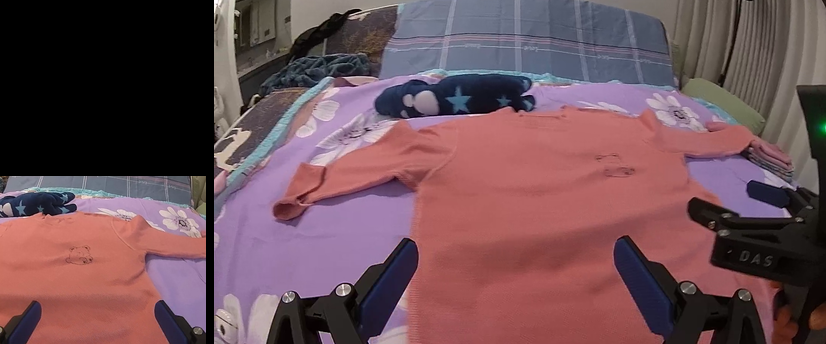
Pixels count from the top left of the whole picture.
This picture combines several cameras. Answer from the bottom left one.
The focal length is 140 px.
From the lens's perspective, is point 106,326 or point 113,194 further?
point 113,194

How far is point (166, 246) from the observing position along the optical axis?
303 mm

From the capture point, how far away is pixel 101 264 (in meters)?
0.26

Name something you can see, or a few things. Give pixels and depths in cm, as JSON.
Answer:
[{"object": "salmon-pink long-sleeved knit shirt", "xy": [61, 290], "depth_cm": 20.1}]

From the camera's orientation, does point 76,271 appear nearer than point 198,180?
Yes

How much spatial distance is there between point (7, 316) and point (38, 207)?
0.35 m

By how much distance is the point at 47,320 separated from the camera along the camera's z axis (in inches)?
6.49

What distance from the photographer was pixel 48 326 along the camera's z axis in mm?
158

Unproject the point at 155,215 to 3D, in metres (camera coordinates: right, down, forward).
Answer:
(0.238, -0.201, 0.575)

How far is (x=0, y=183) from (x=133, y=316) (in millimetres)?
1280

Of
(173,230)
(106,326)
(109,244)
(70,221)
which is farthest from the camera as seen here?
(173,230)

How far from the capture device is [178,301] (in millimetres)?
199

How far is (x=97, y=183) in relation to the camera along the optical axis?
0.84m

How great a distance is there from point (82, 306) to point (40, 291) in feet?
0.23

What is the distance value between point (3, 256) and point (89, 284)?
0.20m

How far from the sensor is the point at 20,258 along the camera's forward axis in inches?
9.66

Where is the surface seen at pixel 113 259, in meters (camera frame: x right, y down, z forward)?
(0.020, 0.000, 0.264)

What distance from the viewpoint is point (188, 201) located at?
2.967ft
